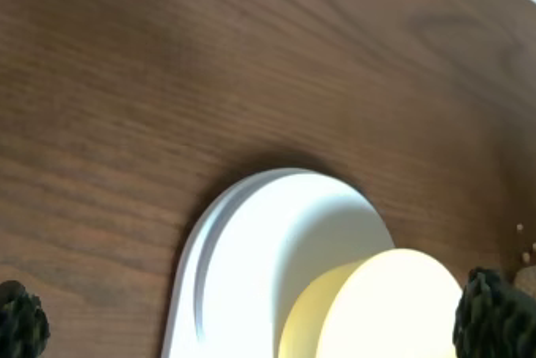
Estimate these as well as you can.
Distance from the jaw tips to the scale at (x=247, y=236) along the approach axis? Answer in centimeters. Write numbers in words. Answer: Fifteen centimetres.
